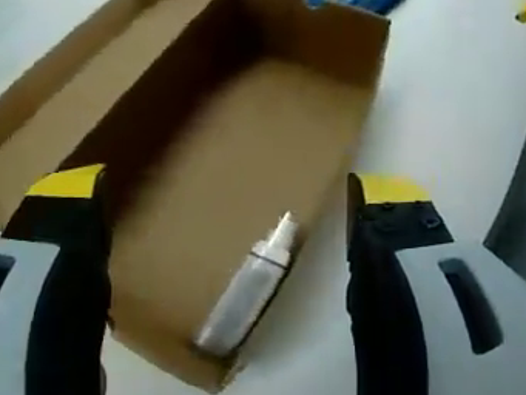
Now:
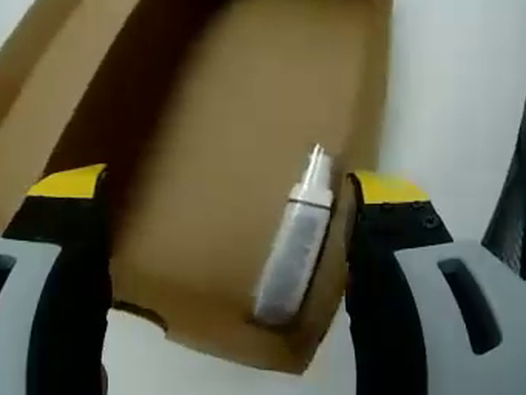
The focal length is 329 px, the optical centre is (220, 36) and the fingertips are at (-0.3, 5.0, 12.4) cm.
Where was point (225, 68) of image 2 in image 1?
[222, 133]
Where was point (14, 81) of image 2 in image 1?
[33, 100]
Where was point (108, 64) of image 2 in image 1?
[119, 108]
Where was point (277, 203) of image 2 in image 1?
[242, 252]
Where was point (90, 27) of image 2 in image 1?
[109, 70]
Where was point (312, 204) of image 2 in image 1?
[270, 261]
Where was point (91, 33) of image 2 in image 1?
[110, 76]
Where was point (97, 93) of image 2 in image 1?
[104, 130]
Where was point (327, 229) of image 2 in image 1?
[279, 284]
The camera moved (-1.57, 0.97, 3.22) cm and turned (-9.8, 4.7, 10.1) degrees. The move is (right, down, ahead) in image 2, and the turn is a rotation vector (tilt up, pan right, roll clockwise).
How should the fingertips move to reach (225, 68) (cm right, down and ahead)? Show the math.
In image 1: (222, 133)
Lens distortion: small
Corrected for the turn = (222, 133) rotated by (9.8, -4.7, -10.1) degrees = (207, 75)
Shift in x = 207 - 225 = -18 px
Pixels from centre = 207 - 220 = -13 px
Depth = (focal length * move right - pixels from centre * move ahead) / shift = (329 * (-1.57) - (-13) * 3.22) / (-18) = (-516.53 - (-41.86)) / (-18) = -474.67 / (-18) = 26.4 cm
Right of the camera = (x - centre x) * depth / focal length = (225 - 220) * 26.4 / 329 = 0.4 cm
Down from the camera = (y - centre y) * depth / focal length = (68 - 36) * 26.4 / 329 = 2.6 cm
Offset = (right, down, depth) - fingertips = (0.4, 2.6, 26.4) - (-0.3, 5.0, 12.4) = (0.7, -2.4, 14.0) cm
Would closing now pinch that exact spot? no
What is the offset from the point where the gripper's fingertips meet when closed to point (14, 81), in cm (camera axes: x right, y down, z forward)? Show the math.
In image 1: (33, 100)
Lens distortion: too large to triangulate
Estimated depth ≈ 25.9 cm
Right of the camera ≈ -19.1 cm
Down from the camera ≈ 4.1 cm
Offset = (right, down, depth) - fingertips = (-19.1, 4.1, 25.9) - (-0.3, 5.0, 12.4) = (-18.8, -0.9, 13.5) cm
Would closing now pinch that exact spot? no
